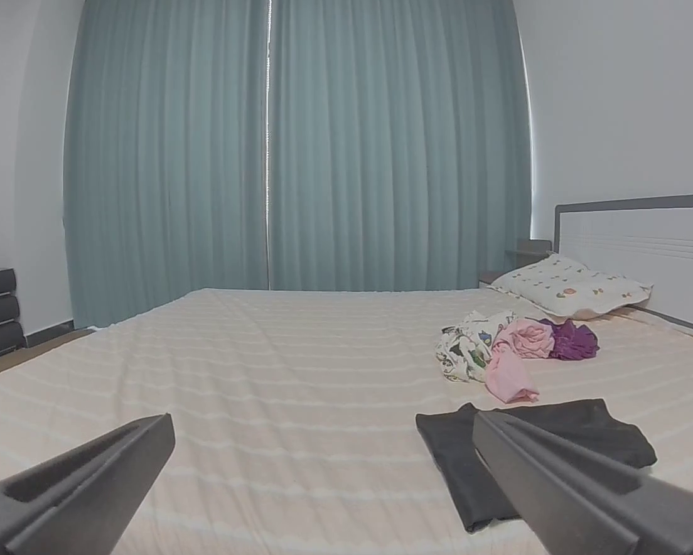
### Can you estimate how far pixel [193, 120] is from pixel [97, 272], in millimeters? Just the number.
1299

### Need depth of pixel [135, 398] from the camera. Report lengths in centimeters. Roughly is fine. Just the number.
54

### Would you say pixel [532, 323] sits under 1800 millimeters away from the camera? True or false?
True.

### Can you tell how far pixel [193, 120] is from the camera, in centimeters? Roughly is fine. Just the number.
183

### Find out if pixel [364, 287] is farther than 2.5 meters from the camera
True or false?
False.

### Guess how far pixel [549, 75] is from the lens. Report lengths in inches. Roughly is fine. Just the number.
60

